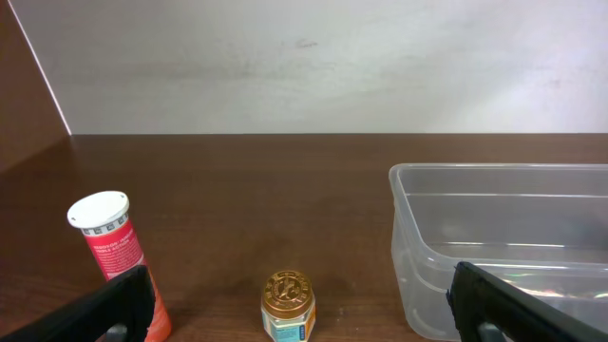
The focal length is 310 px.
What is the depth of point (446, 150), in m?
0.560
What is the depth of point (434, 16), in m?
0.525
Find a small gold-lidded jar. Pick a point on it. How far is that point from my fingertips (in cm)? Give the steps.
Where the fingertips would meet: at (302, 280), depth ≈ 9.5 cm
Small gold-lidded jar: at (288, 295), depth ≈ 23.8 cm
Ahead = object depth − fingertip depth = 23.8 − 9.5 = 14.3 cm
Right of the fingertips ≈ -1.2 cm
Down from the fingertips ≈ 6.2 cm
Distance = √(ahead² + right² + down²) = √(14.3² + (-1.2)² + 6.2²) = 15.6 cm
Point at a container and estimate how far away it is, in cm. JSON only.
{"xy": [511, 218], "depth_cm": 31.5}
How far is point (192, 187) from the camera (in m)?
0.477
